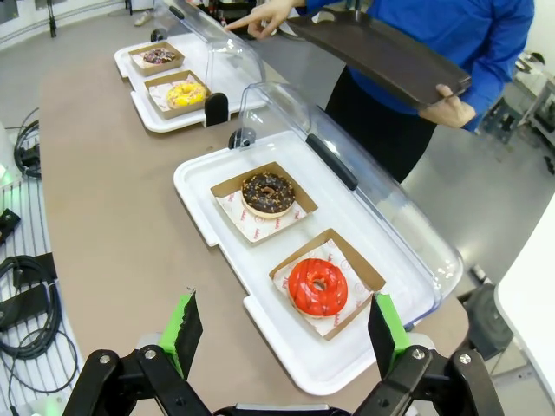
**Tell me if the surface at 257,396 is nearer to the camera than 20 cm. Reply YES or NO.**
NO.

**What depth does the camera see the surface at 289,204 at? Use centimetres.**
Approx. 53.1 cm.

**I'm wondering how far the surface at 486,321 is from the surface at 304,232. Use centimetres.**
Approx. 105.8 cm.

